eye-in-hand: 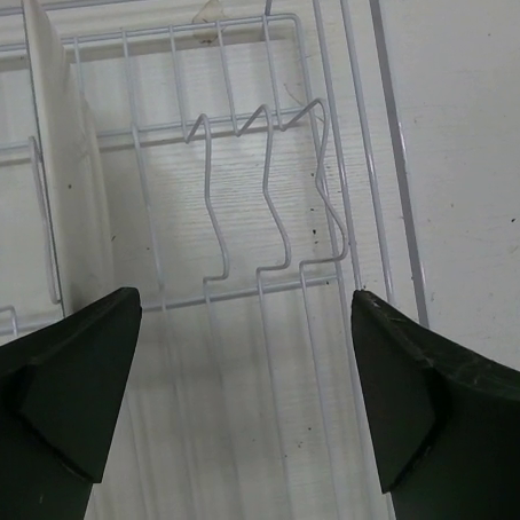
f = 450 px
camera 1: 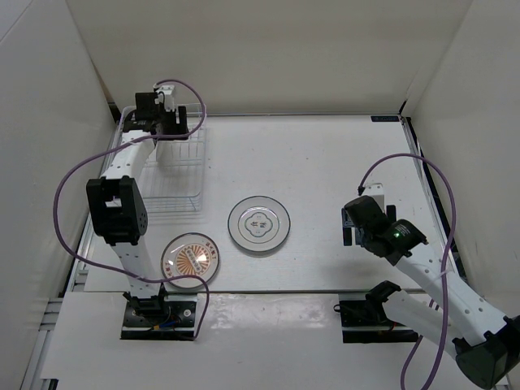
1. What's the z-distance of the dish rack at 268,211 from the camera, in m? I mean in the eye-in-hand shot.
around 0.308 meters
